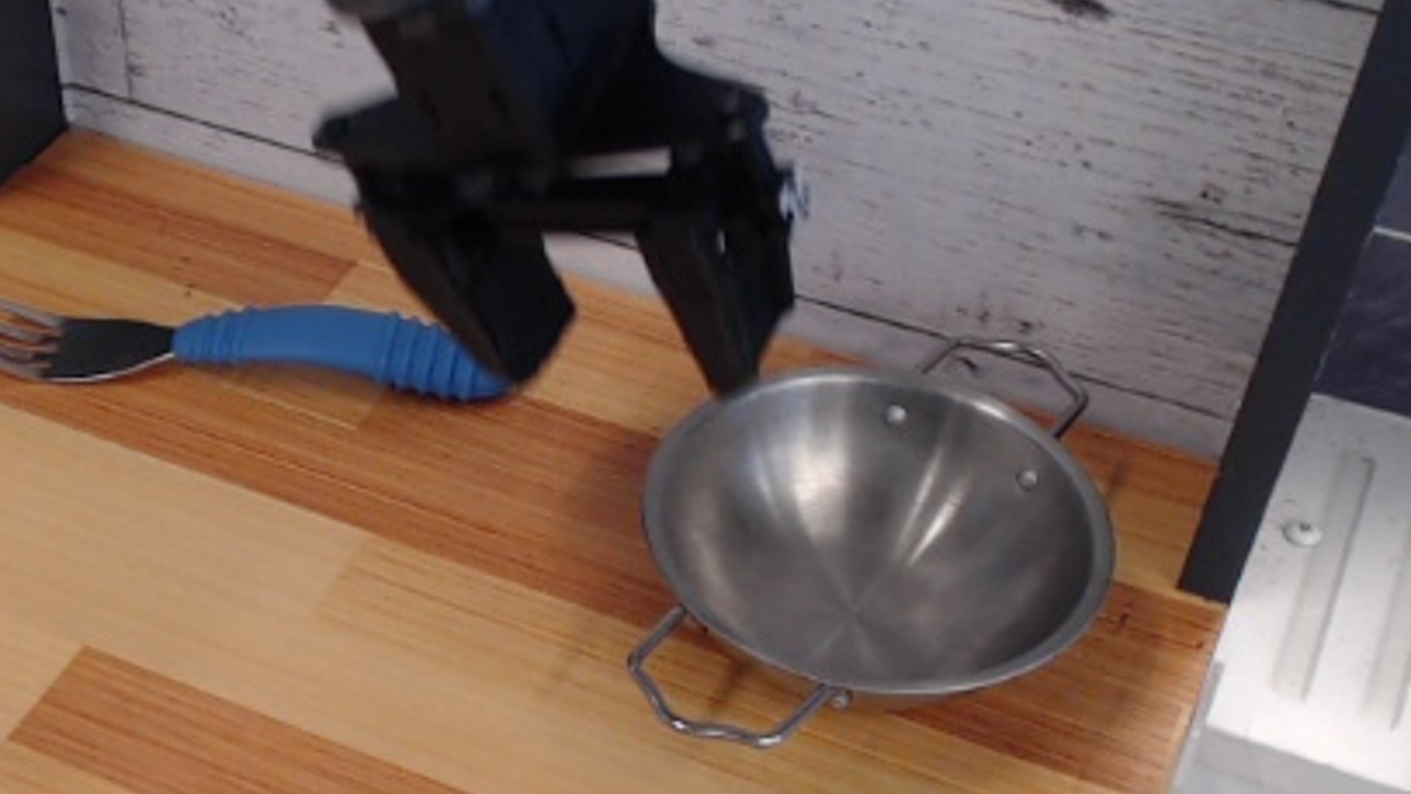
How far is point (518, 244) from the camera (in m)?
0.448
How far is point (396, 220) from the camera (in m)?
0.424
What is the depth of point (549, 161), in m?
0.389
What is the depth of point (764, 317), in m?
0.422
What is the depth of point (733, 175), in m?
0.389
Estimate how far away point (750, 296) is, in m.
0.417
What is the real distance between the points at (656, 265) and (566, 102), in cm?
3.4
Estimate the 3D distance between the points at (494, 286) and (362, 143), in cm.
4.4
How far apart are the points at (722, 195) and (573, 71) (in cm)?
3.6
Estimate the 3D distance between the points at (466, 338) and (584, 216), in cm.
4.9
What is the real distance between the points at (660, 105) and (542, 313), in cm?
8.2
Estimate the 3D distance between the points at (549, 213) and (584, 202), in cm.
1.0
